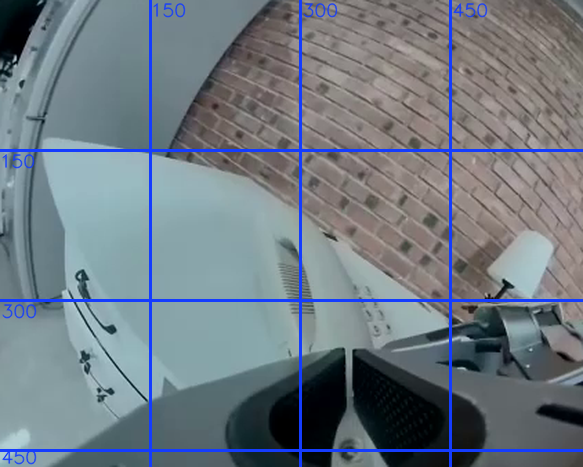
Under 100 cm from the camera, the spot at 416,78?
Yep.
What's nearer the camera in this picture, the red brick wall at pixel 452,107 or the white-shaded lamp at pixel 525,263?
The white-shaded lamp.
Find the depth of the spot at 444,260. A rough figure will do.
55 cm.
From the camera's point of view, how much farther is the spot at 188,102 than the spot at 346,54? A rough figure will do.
14 cm.
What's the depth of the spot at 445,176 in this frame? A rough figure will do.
52 cm.
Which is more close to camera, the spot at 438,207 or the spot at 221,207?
The spot at 221,207.
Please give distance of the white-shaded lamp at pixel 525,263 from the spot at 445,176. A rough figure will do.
35 cm.
